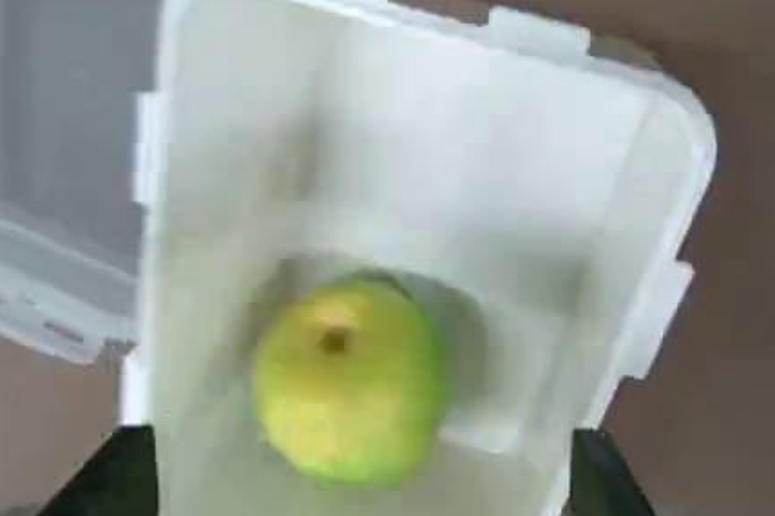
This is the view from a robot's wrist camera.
How far in front of the end effector tip, along its axis, is the green apple? I need it in centimetres. A rough figure will do. Just the number. 11
Is the green apple right of the gripper or left of it? left
